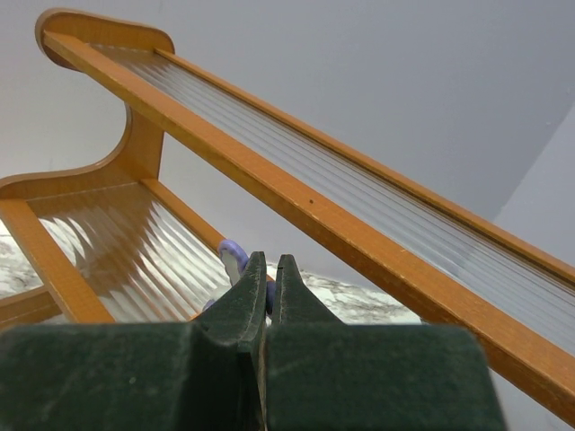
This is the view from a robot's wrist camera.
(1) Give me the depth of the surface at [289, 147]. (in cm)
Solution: 20.8 cm
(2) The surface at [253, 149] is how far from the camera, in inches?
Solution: 7.5 in
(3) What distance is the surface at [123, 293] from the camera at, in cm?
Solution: 25.5 cm
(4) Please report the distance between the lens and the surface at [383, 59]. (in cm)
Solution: 44.2 cm
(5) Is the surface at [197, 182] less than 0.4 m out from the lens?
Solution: no
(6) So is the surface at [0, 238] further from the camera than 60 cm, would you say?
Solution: no
